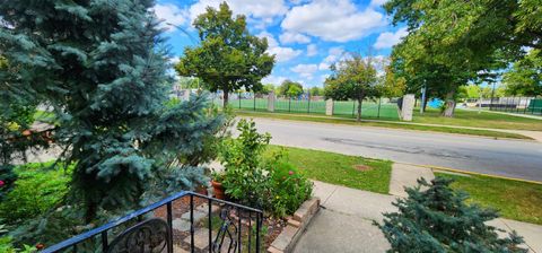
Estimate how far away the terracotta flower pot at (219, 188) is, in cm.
368.9
